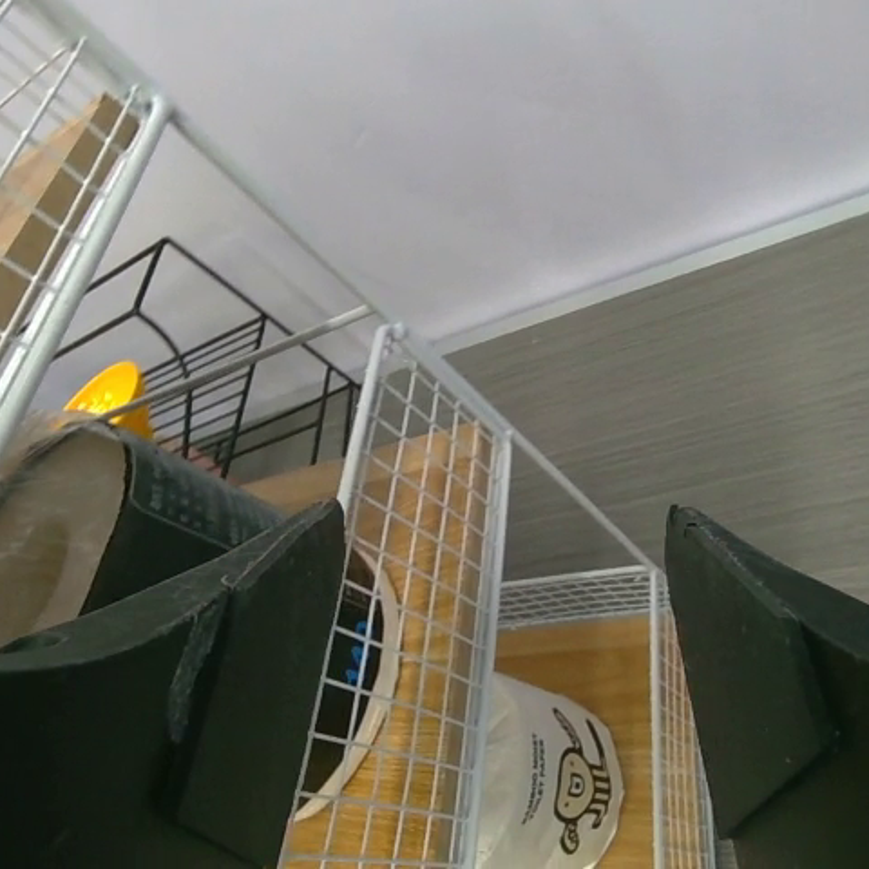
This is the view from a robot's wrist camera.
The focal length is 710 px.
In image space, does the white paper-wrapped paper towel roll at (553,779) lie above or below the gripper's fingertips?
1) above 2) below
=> 2
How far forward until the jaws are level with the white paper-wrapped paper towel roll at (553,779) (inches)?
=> 0.4 inches
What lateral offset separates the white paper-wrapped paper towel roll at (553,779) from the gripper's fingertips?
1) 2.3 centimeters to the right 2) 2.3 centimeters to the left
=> 1
